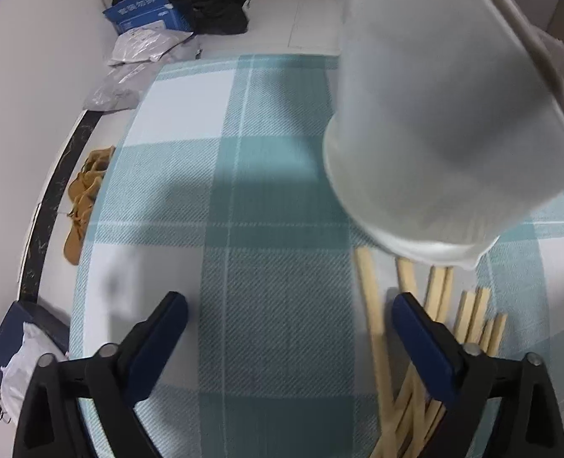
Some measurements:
The camera sees the spot at pixel x=242, y=382 at a depth of 10.1 cm.
The real-world distance between the spot at pixel x=242, y=382 and the spot at pixel x=432, y=391 is approximately 7.9 cm.
The camera's distance to the spot at pixel x=343, y=288 comes out to 11.5 cm.
From the camera's viewpoint, the farther of the spot at pixel x=343, y=272 and the spot at pixel x=167, y=56 is the spot at pixel x=167, y=56.
Ranking the spot at pixel x=432, y=391 and the spot at pixel x=117, y=83 by depth, the farther comes out as the spot at pixel x=117, y=83.
